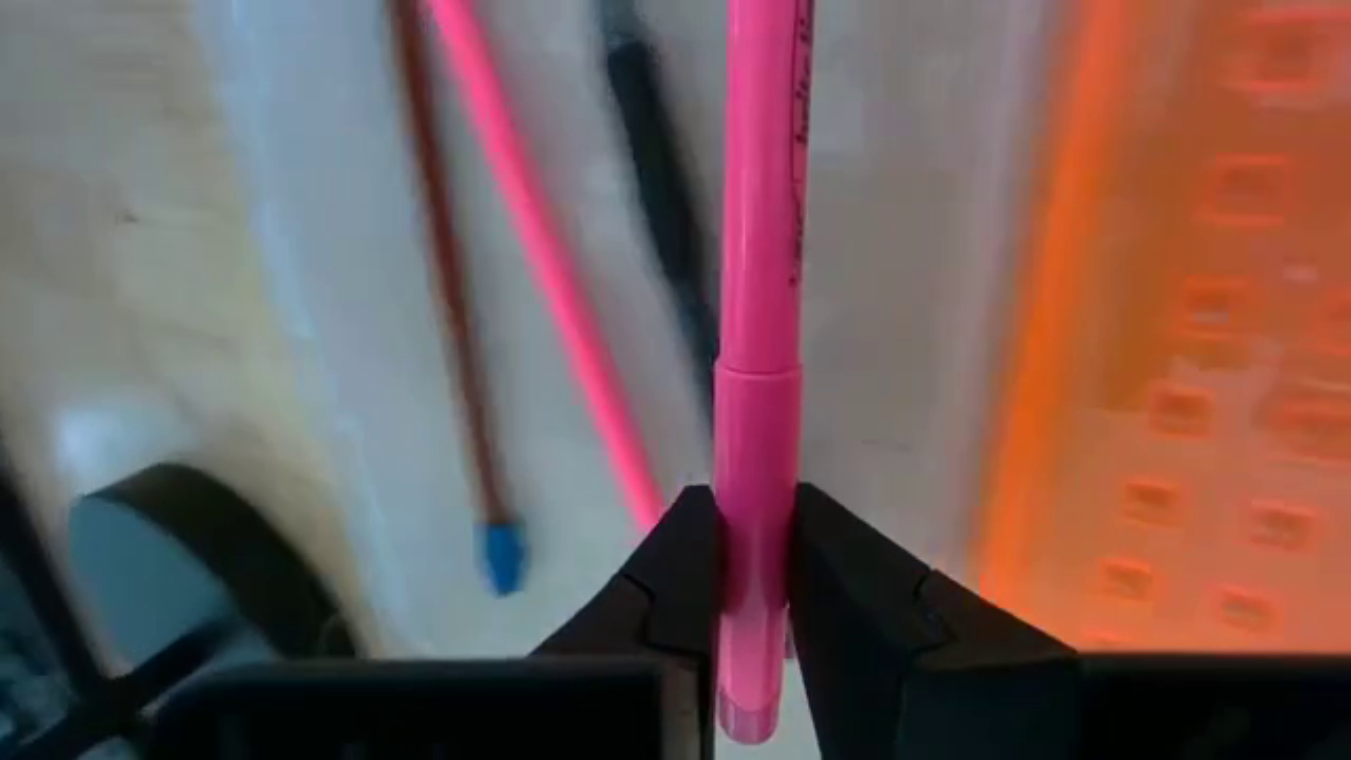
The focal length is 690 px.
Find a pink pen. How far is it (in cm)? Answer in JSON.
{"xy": [756, 383], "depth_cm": 8.3}
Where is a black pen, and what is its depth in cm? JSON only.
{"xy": [630, 62], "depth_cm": 11.9}
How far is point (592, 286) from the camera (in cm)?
14.6
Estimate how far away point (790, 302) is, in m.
0.081
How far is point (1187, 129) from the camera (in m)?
0.093
